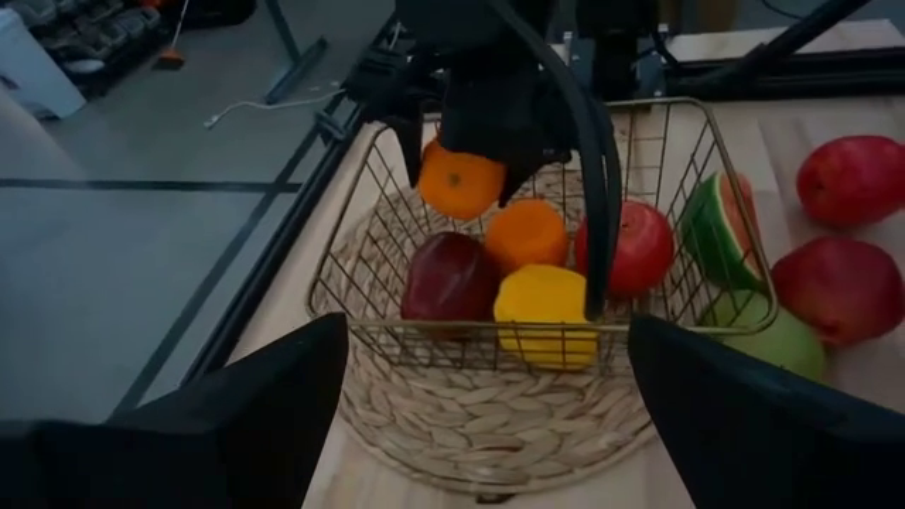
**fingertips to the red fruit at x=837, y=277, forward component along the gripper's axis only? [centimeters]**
Approximately 20.3 cm

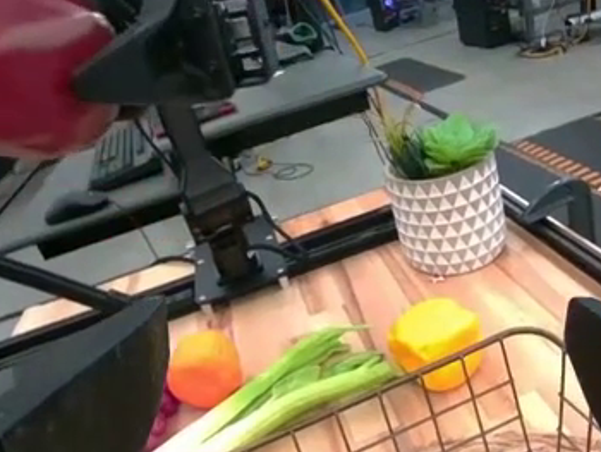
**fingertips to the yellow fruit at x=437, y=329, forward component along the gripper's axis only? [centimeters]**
Approximately 32.8 cm

